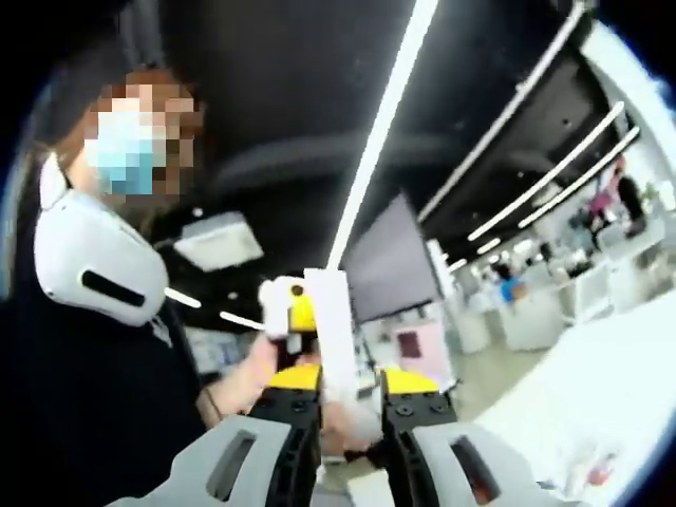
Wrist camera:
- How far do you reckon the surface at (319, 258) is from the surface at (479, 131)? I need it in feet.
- 11.4 feet.
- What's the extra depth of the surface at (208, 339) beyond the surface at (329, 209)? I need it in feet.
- 5.8 feet.
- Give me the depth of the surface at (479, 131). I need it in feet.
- 7.3 feet.
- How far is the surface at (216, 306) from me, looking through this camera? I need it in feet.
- 15.5 feet.
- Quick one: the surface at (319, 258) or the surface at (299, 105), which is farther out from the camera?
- The surface at (319, 258).
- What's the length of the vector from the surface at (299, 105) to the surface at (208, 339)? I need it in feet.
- 18.8 feet.
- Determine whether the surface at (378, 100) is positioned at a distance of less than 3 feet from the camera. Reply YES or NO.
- NO.
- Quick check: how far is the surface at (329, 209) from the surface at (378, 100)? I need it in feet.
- 5.4 feet.
